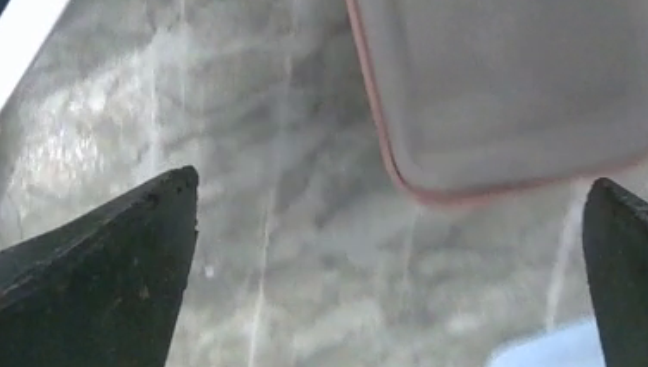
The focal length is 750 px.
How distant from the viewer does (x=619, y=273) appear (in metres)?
0.119

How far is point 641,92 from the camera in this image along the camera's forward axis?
0.169m

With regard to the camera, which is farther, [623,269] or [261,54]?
[261,54]

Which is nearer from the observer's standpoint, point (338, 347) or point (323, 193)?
point (323, 193)

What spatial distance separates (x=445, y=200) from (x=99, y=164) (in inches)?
3.20

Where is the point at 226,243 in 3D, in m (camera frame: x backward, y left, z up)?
(-0.188, 0.023, -0.014)

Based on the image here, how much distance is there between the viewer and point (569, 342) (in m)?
0.204

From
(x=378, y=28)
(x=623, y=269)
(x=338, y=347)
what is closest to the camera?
(x=623, y=269)

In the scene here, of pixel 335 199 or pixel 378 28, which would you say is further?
pixel 335 199

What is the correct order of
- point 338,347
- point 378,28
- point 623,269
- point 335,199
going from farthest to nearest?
point 338,347
point 335,199
point 378,28
point 623,269

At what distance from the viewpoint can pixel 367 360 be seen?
20.6cm

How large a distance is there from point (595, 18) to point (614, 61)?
1.2 centimetres

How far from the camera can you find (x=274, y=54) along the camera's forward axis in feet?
0.540

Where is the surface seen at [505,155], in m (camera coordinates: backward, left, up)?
(-0.177, -0.044, 0.007)

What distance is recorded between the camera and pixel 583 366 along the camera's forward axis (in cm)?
20.8

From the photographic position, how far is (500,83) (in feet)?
0.551

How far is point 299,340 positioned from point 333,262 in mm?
25

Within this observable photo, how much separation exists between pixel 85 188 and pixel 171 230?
4.8 centimetres

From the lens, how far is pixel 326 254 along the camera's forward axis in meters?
0.190

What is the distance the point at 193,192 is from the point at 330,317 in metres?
0.062

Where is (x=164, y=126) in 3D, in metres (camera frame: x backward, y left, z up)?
(-0.173, 0.035, 0.013)

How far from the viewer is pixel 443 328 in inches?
7.92

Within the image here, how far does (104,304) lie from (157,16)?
0.071 m
